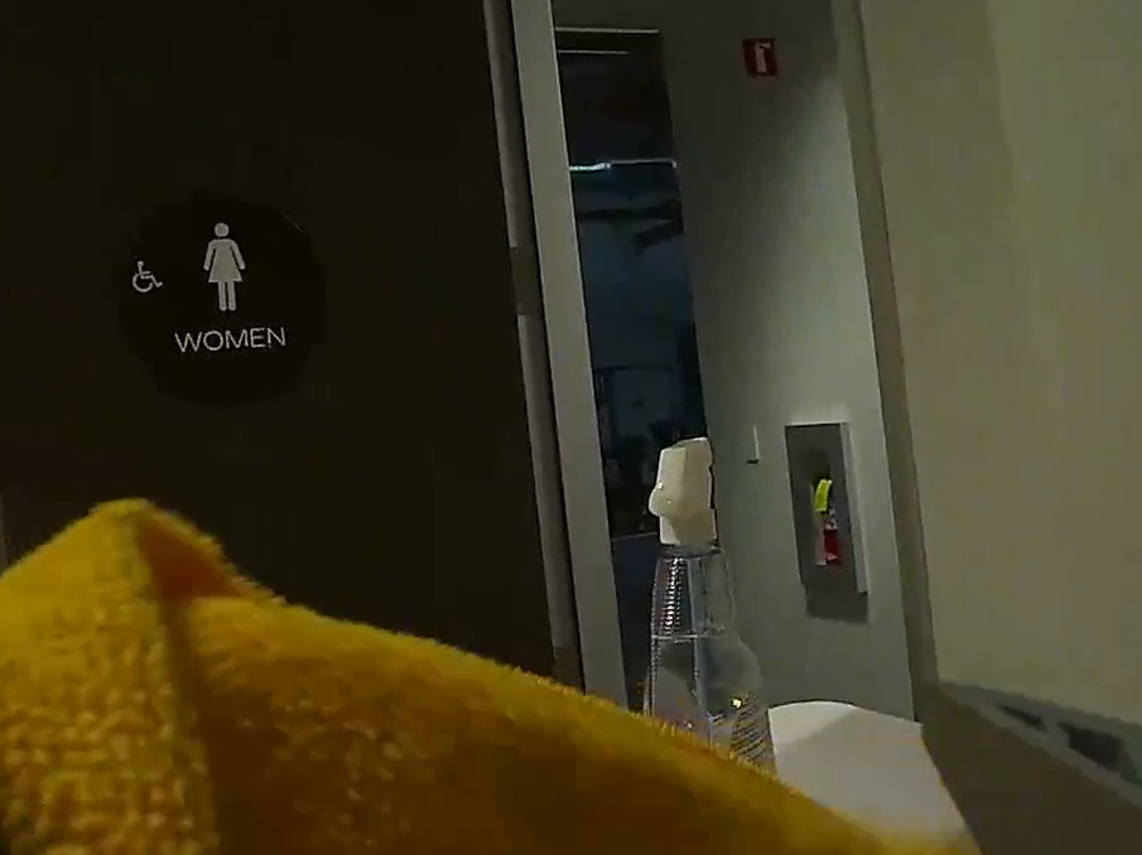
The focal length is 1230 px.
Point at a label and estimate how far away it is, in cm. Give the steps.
Location: (223, 309)
Edges: (203, 194), (240, 402)
Size in the image = √((240 - 203)² + (402 - 194)²) = 211 px
Physical size ≈ 30.3 cm
Depth = focal length · physical size / size in the image = 1230 · 30.3 / 211 = 176.6 cm
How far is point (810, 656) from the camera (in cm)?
409.4
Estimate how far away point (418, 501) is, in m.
1.862
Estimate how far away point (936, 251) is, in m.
1.057
